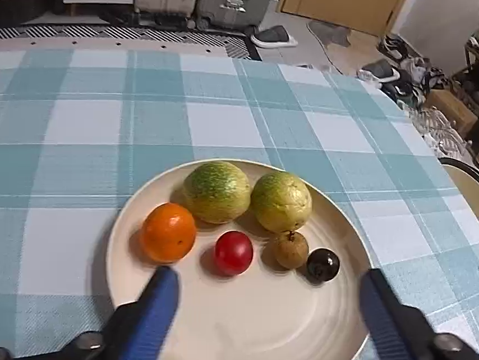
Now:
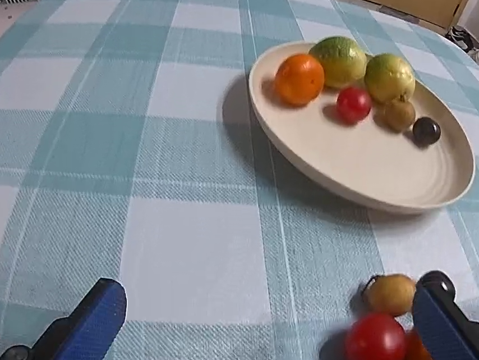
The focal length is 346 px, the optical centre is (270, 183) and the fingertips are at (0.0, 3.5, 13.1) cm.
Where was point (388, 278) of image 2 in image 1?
out of view
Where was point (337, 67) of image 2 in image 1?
[212, 208]
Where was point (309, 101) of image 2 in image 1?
[179, 259]
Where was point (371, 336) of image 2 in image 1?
out of view
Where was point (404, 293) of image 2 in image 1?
out of view
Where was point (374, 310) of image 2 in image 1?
out of view
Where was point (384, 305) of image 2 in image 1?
out of view
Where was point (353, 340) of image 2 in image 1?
out of view
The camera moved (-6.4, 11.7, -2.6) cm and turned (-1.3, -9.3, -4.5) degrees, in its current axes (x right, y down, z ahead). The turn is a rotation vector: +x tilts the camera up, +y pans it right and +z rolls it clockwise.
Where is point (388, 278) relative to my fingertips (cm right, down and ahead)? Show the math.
Match in image 1: out of view, so can't triangulate
Depth ≈ 18.5 cm
Right of the camera ≈ 6.8 cm
Down from the camera ≈ 5.5 cm
From the fingertips = (right, down, depth) − fingertips = (6.8, 5.5, 18.5) − (0.0, 3.5, 13.1) = (6.8, 2.0, 5.4) cm
If I closed now, would that point be between the fingertips? no
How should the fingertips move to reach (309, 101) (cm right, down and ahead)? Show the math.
Match in image 1: (179, 259)
Lens distortion: small
Corrected for the turn = (179, 259) rotated by (1.3, 9.3, 4.5) degrees = (232, 244)
Parallax in y = 244 − 101 = 143 px
Pixels from centre = 244 − 183 = 61 px
Depth = (focal length × move down − pixels from centre × move ahead) ÷ parallax = (346 × 11.7 − 61 × (-2.6)) ÷ 143 = (4048.2 − (-158.6)) ÷ 143 = 4206.8 ÷ 143 = 29.4 cm
Right of the camera = (x − centre x) × depth ÷ focal length = (309 − 270) × 29.4 ÷ 346 = 3.3 cm
Down from the camera = (y − centre y) × depth ÷ focal length = (101 − 183) × 29.4 ÷ 346 = -7.0 cm
From the fingertips = (right, down, depth) − fingertips = (3.3, -7.0, 29.4) − (0.0, 3.5, 13.1) = (3.3, -10.5, 16.3) cm
If I closed now, would that point be between the fingertips? no
